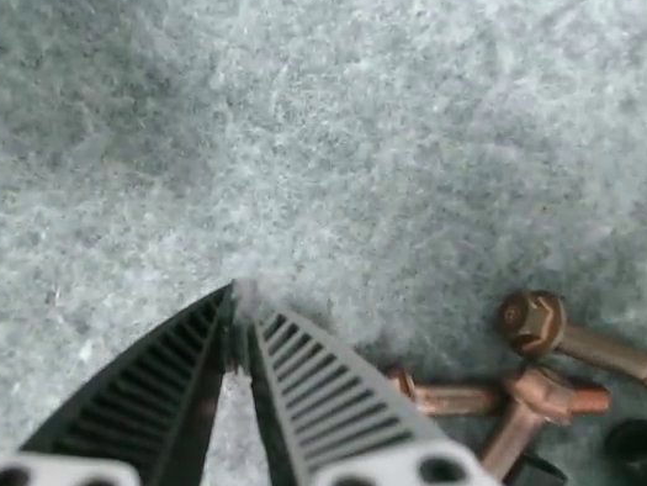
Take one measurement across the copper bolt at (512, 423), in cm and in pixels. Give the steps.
True size ≈ 3.1 cm
Endpoints: (483, 448), (563, 380)
Apparent size = √((563 − 483)² + (448 − 380)²) = 105 px
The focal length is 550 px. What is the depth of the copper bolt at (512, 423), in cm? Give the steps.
Depth = focal length × true size ÷ apparent size = 550 × 3.1 ÷ 105 = 16.2 cm
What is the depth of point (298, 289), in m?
0.166
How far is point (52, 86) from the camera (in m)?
0.157
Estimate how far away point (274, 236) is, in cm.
16.4
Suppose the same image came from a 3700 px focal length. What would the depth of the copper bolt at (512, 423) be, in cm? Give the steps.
Depth = focal length × true size ÷ apparent size = 3700 × 3.1 ÷ 105 = 109.2 cm
